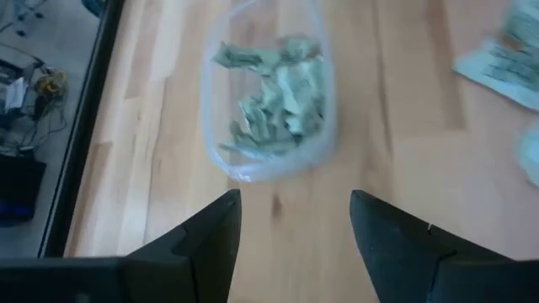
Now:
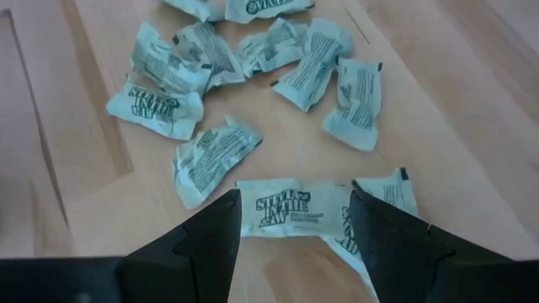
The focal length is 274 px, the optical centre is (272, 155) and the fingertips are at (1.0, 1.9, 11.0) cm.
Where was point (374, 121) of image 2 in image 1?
out of view
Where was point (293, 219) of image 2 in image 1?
out of view
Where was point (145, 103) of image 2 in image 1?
[506, 65]
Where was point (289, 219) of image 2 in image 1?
out of view
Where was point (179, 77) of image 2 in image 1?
out of view
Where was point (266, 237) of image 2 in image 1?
out of view
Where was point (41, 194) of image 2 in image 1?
[372, 128]
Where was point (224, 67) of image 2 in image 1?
out of view
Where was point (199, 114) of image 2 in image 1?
out of view
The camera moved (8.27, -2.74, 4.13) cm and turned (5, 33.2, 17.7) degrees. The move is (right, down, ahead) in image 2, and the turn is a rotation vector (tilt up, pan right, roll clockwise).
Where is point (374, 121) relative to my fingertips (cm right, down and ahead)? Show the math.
Same point in image 1: out of view, so can't triangulate
Depth ≈ 15.3 cm
Right of the camera = (x - centre x) * depth / focal length = (374 - 272) * 15.3 / 274 = 5.7 cm
Down from the camera = (y - centre y) * depth / focal length = (121 - 155) * 15.3 / 274 = -1.9 cm
From the fingertips = (right, down, depth) - fingertips = (5.7, -1.9, 15.3) - (1.0, 1.9, 11.0) = (4.7, -3.8, 4.3) cm
If I closed now, would that point be between the fingertips? no
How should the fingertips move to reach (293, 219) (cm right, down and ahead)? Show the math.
Same point in image 1: out of view, so can't triangulate
Depth ≈ 13.4 cm
Right of the camera = (x - centre x) * depth / focal length = (293 - 272) * 13.4 / 274 = 1.0 cm
Down from the camera = (y - centre y) * depth / focal length = (219 - 155) * 13.4 / 274 = 3.1 cm
From the fingertips = (right, down, depth) - fingertips = (1.0, 3.1, 13.4) - (1.0, 1.9, 11.0) = (0.0, 1.2, 2.4) cm
If I closed now, would that point be between the fingertips? no
